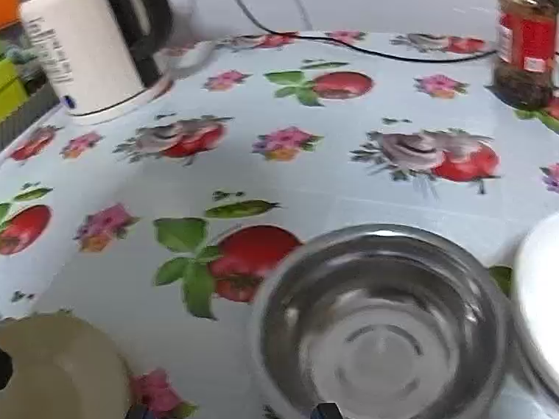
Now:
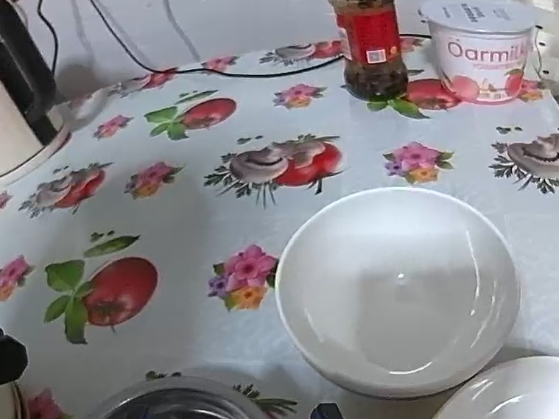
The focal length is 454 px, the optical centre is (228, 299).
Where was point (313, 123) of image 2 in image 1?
[461, 118]
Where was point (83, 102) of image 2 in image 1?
[185, 51]
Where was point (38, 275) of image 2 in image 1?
[144, 229]
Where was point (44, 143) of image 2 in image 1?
[146, 85]
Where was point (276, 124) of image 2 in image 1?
[421, 111]
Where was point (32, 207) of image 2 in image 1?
[131, 151]
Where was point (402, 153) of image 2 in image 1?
[557, 170]
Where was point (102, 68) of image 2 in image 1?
[202, 21]
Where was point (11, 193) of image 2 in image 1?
[102, 133]
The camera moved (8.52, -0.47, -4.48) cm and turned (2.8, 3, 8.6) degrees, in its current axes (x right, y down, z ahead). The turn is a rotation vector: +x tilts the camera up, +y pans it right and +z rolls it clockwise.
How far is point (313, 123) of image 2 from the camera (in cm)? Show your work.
Same point in image 1: (461, 118)
Lens distortion: too large to triangulate
Estimated depth ≈ 41.0 cm
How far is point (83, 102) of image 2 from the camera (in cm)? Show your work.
Same point in image 1: (185, 51)
Lens distortion: too large to triangulate
Estimated depth ≈ 64.8 cm
